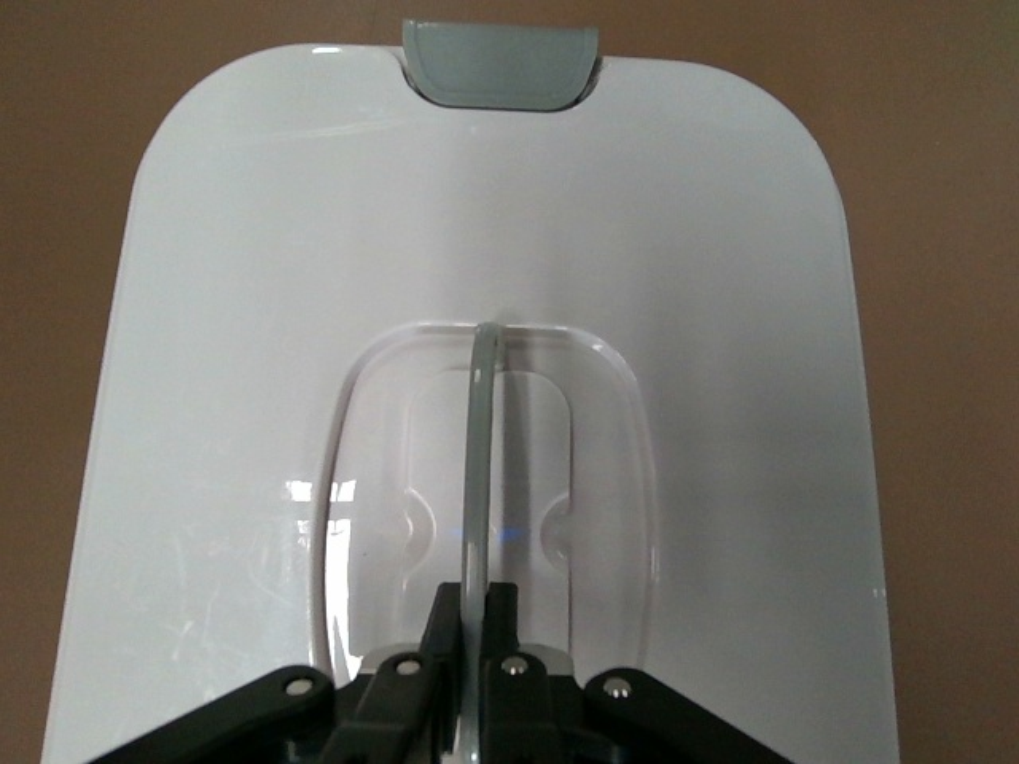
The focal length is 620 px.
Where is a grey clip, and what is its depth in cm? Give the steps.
Pixel: (462, 64)
Edge pixels: (408, 63), (593, 70)
Size in the image = sqrt((593 - 408)^2 + (70 - 63)^2) = 185 px
Real size: about 6.1 cm
Depth = focal length * real size / size in the image = 620 * 6.1 / 185 = 20.4 cm
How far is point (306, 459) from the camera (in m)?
0.18
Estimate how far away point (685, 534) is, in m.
0.18
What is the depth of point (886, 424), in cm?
34.1
